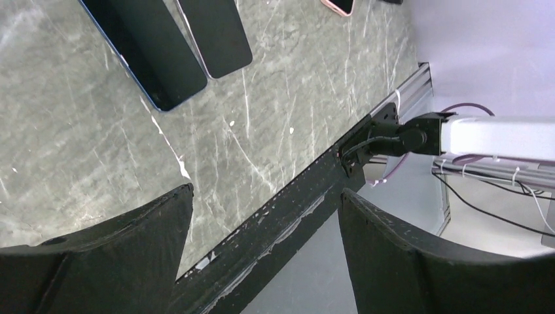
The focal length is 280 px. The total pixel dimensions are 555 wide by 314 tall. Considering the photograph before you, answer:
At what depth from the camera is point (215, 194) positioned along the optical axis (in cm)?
37.3

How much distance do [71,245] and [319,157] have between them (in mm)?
442

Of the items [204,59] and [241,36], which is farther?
[241,36]

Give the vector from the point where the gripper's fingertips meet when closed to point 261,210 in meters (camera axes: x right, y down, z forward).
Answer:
(-0.017, 0.061, 0.276)

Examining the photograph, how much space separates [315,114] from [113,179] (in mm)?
310

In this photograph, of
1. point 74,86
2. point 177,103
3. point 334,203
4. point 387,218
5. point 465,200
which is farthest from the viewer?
point 465,200

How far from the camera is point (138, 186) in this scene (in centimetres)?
31.0

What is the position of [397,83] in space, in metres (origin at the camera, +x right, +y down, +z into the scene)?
(0.267, -0.167, 0.622)

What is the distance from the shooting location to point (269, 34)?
39.0 cm

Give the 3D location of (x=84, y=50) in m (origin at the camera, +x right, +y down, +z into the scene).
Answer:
(-0.180, -0.101, 0.261)

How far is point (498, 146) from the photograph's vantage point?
39.5cm

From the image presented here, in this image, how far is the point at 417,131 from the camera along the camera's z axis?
460mm

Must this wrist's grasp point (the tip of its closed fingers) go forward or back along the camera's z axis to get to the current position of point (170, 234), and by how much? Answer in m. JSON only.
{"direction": "back", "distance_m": 0.032}

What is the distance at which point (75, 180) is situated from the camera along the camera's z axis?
272mm

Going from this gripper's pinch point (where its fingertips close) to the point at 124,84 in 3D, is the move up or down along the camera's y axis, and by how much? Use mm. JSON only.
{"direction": "up", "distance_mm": 94}

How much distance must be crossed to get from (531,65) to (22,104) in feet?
2.63

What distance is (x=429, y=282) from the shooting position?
6.0 cm

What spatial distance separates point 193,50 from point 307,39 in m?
0.19

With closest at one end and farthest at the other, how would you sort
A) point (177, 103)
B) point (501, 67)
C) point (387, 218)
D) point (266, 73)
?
point (387, 218) < point (177, 103) < point (266, 73) < point (501, 67)

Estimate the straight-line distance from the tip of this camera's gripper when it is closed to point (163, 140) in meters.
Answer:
0.21

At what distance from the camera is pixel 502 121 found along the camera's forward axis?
389 mm

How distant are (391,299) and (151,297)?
0.268ft

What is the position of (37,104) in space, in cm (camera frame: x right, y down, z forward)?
(-21.1, -4.7, 24.6)

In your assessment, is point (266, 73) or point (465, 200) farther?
point (465, 200)

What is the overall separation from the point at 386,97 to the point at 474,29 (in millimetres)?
231

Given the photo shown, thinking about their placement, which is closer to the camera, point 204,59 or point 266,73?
point 204,59

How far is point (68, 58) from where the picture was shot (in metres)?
0.26
